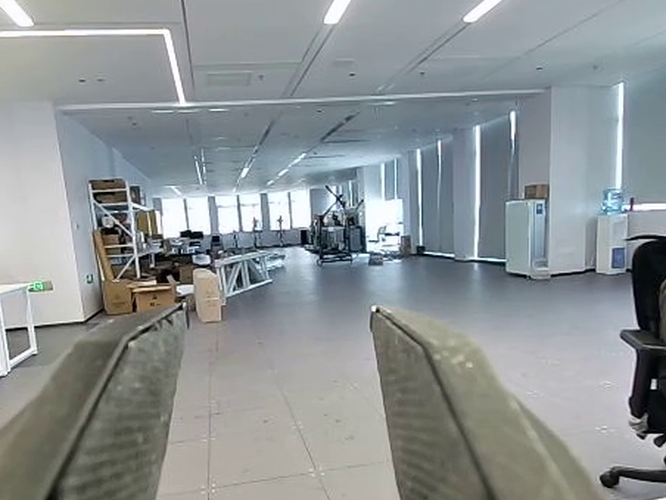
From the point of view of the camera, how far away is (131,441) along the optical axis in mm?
65

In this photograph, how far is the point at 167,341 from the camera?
0.276ft

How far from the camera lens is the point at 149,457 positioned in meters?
0.072

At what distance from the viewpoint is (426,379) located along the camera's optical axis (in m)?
0.068

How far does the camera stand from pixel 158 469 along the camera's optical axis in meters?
0.078

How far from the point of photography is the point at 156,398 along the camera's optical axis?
0.252ft

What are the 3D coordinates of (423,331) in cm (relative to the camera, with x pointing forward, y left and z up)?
(7.6, -1.5, -1.4)

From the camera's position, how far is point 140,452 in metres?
0.069

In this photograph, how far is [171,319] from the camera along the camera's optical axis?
0.087m

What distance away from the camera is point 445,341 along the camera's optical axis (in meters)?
0.073
